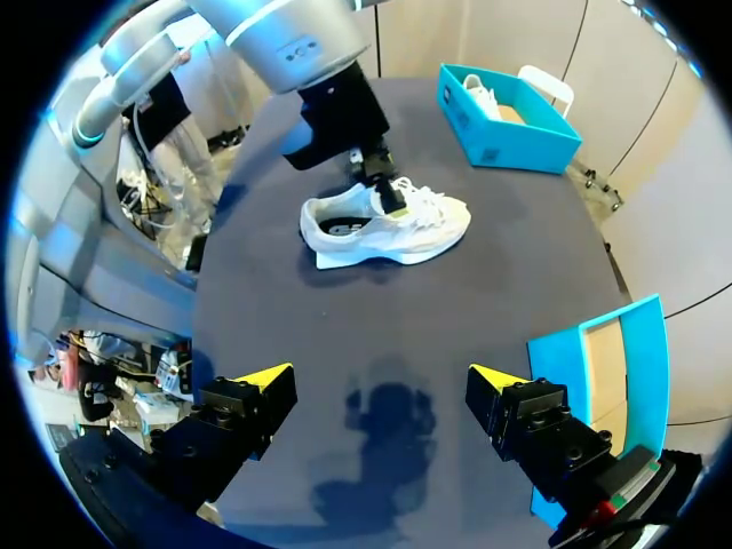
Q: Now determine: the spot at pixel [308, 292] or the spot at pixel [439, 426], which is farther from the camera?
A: The spot at pixel [308, 292].
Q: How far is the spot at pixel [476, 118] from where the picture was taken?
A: 408 millimeters.
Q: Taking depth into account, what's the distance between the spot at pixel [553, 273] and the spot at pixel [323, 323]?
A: 451 millimeters.
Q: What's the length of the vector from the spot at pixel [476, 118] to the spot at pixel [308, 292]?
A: 502 millimeters.
